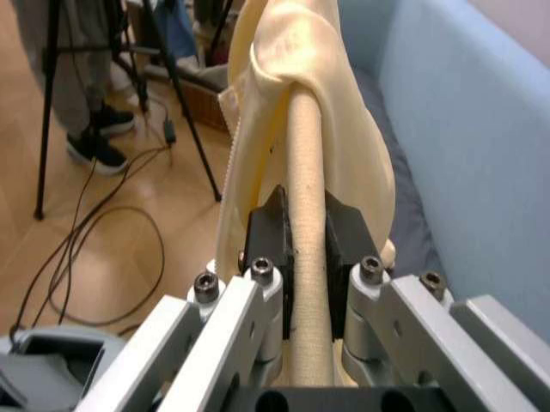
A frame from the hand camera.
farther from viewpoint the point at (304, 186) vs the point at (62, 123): point at (62, 123)
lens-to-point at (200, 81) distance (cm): 149.3
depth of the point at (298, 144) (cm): 12.8
